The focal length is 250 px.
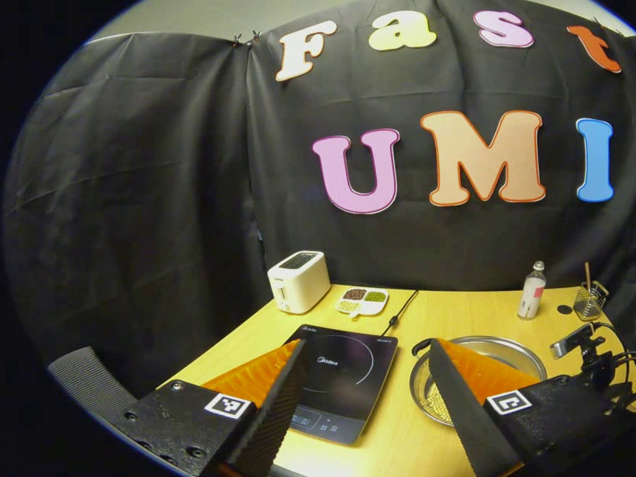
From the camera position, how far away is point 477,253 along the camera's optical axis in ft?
2.03

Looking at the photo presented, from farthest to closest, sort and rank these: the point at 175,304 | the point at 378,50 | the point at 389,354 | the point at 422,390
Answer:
1. the point at 175,304
2. the point at 378,50
3. the point at 389,354
4. the point at 422,390

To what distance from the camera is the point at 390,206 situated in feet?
2.35

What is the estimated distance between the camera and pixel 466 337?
0.41m

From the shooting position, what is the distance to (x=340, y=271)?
2.938ft

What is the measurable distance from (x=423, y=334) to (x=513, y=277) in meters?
0.36

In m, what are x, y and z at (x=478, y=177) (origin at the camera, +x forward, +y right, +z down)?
(0.542, 0.422, -0.190)

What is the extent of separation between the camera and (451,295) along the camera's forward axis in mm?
676

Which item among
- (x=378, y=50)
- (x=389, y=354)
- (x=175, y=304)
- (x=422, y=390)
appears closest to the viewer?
(x=422, y=390)

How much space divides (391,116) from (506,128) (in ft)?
1.09

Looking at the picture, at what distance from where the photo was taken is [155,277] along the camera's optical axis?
0.69 m

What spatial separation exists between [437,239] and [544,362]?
19.67 inches

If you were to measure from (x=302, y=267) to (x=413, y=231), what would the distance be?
361 millimetres

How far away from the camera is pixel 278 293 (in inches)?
29.45

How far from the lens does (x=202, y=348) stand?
0.79 m

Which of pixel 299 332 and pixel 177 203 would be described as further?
pixel 177 203

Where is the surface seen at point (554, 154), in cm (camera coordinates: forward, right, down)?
(39.5, 61.3, -26.3)

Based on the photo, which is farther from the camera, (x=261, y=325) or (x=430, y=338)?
(x=261, y=325)

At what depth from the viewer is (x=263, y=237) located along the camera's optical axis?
1054 mm

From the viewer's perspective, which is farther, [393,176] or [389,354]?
[393,176]

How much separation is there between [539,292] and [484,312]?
7.06 inches

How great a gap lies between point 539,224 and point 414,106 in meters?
0.53

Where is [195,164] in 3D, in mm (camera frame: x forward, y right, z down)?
(813, -473, -306)
